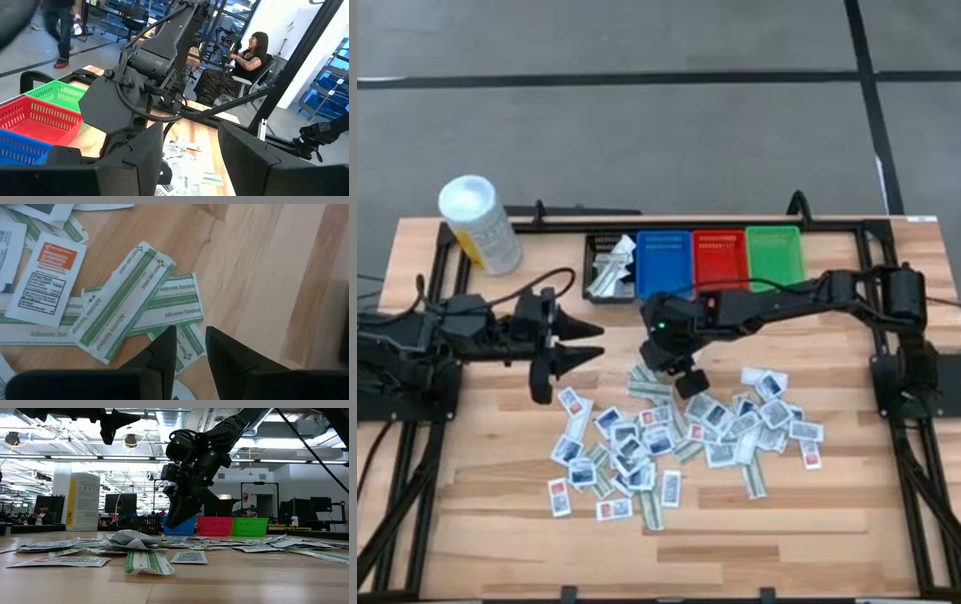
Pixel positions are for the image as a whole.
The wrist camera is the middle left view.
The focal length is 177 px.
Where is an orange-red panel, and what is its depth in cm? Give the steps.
Pixel: (57, 257)
Endpoints: (54, 266), (60, 246)
Span in the image = √((60 − 54)² + (266 − 246)²) = 21 px
Actual span ≈ 1.5 cm
Depth = focal length × actual span ÷ span in the image = 177 × 1.5 ÷ 21 = 12.6 cm
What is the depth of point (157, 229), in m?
0.144
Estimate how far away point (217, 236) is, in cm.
15.4
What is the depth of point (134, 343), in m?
0.126
